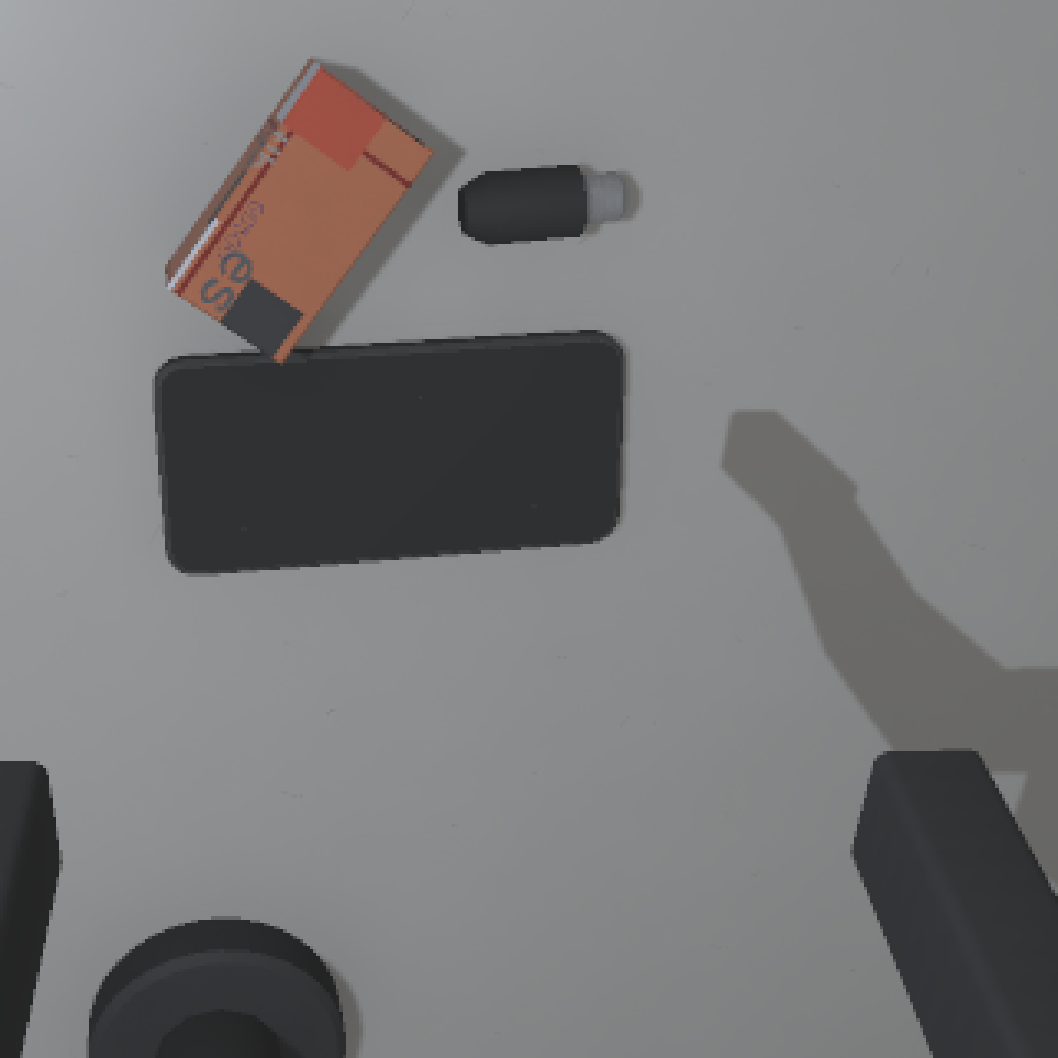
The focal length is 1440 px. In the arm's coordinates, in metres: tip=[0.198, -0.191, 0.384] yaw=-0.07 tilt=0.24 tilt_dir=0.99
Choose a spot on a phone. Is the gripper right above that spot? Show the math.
Phone: pixel (390, 449)
Spot straight below the gripper: (249, 212)
Offset right in the picture ≈ 0.043 m
Offset up in the picture ≈ -0.078 m
Picture right, in the arm's axes = (cos(yaw), sin(yaw)) = (cos(-0.07), sin(-0.07)) = (0.998, -0.070)
Picture up, in the arm's axes = (-sin(yaw), cos(yaw)) = (0.070, 0.998)
Move = offset right × picture right + offset up × picture up = 0.043 × (0.998, -0.070) + (-0.078) × (0.070, 0.998) = (0.037, -0.081) m
Target = tip + move = (0.198, -0.191) + (0.037, -0.081) = (0.235, -0.272) m
Length of the move = √(0.037² + (-0.081)²) = 0.089 m
Lined up (within 0.02 m)? 0.089 ≥ 0.02, so no
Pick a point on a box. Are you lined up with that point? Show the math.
Box: pixel (294, 212)
Spot straight below the gripper: (249, 212)
Offset right in the picture ≈ 0.013 m
Offset up in the picture ≈ 0.000 m
Picture right, in the arm's axes = (cos(yaw), sin(yaw)) = (cos(-0.07), sin(-0.07)) = (0.998, -0.070)
Picture up, in the arm's axes = (-sin(yaw), cos(yaw)) = (0.070, 0.998)
Move = offset right × picture right + offset up × picture up = 0.013 × (0.998, -0.070) + 0.000 × (0.070, 0.998) = (0.013, -0.001) m
Target = tip + move = (0.198, -0.191) + (0.013, -0.001) = (0.211, -0.192) m
Length of the move = √(0.013² + (-0.001)²) = 0.013 m
Lined up (within 0.02 m)? 0.013 < 0.02, so yes
